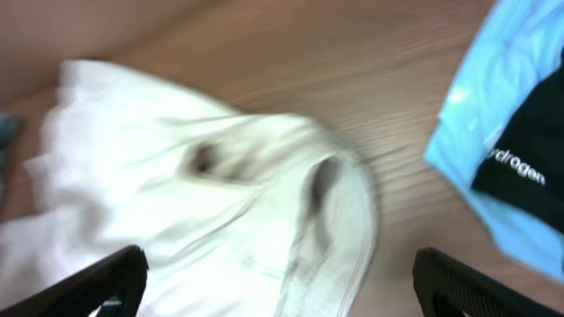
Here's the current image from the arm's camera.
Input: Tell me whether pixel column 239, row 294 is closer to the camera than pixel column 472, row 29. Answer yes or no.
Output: no
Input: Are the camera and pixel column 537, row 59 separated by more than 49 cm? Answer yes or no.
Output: no
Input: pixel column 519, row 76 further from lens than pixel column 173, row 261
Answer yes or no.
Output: no
